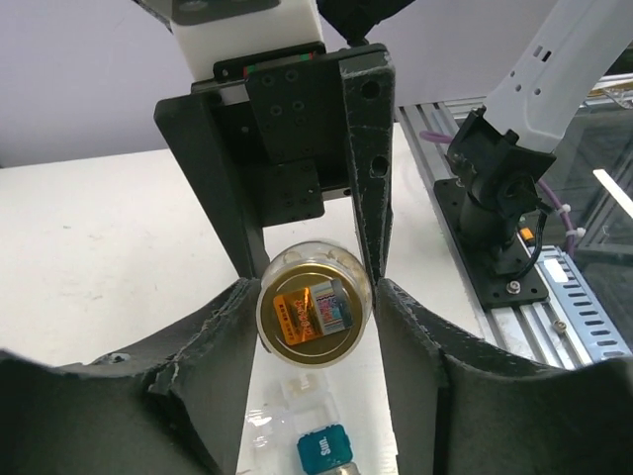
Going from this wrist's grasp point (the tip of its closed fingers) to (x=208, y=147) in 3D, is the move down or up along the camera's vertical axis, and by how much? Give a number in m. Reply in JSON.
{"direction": "up", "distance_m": 0.058}

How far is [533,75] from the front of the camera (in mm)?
315

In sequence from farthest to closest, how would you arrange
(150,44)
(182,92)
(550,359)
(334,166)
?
(182,92)
(150,44)
(550,359)
(334,166)

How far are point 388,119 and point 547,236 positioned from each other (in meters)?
0.386

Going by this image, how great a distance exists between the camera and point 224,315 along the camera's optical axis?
0.103m

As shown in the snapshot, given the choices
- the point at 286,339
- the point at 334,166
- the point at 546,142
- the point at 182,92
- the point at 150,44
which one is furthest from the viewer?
the point at 182,92

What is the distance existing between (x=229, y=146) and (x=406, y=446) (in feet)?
0.494

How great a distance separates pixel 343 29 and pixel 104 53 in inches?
19.94

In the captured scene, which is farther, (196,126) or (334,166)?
(334,166)

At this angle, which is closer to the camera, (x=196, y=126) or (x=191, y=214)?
(x=196, y=126)

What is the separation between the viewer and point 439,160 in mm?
561

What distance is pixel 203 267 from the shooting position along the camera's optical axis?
1.518 ft

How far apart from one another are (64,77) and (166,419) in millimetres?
696

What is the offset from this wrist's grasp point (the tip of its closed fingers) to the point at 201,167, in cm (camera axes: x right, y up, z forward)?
(-5.0, 5.0, 1.9)

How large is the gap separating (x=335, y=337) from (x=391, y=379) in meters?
0.030

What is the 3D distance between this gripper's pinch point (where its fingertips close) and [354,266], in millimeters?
19

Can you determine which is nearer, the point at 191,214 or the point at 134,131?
the point at 191,214

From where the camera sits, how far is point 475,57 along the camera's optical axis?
616mm

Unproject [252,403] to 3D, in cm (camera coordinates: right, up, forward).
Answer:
(-5.8, -14.7, 35.1)

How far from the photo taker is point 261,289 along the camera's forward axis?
142 mm

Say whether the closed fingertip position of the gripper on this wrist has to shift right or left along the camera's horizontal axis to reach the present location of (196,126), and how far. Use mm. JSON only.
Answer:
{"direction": "left", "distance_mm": 50}

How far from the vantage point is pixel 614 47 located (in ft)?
0.937

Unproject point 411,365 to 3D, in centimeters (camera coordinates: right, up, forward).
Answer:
(2.2, -2.9, 8.9)

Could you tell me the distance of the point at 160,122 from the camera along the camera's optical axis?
0.156 meters

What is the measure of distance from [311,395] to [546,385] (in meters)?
0.335

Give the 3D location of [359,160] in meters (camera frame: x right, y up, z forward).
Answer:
(0.019, 0.035, 0.170)

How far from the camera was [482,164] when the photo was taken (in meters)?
0.357
